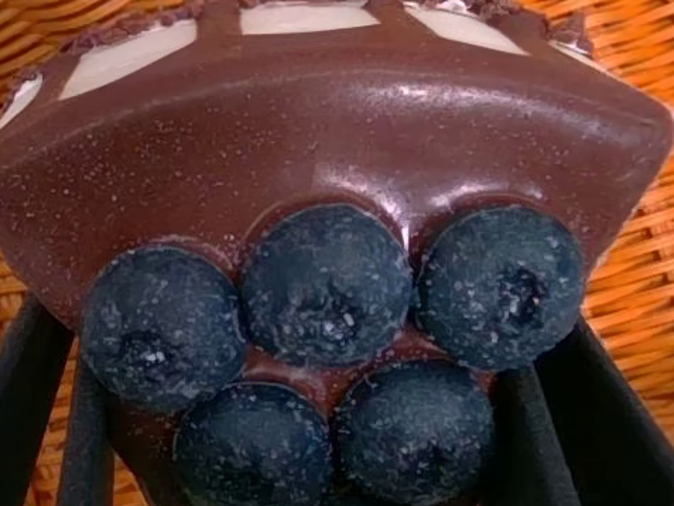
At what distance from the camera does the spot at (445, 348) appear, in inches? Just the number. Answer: 3.5
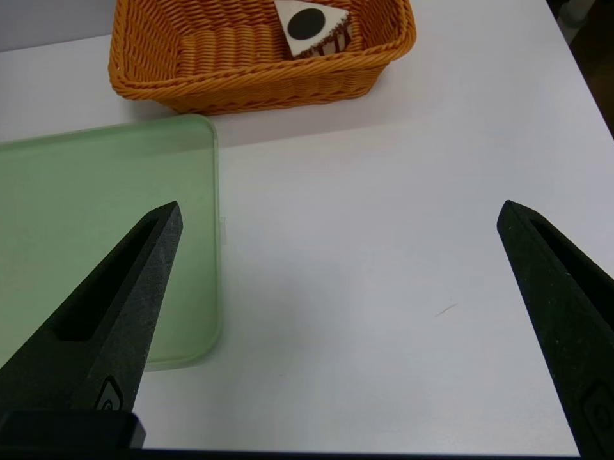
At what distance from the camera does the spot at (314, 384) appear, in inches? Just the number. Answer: 13.8
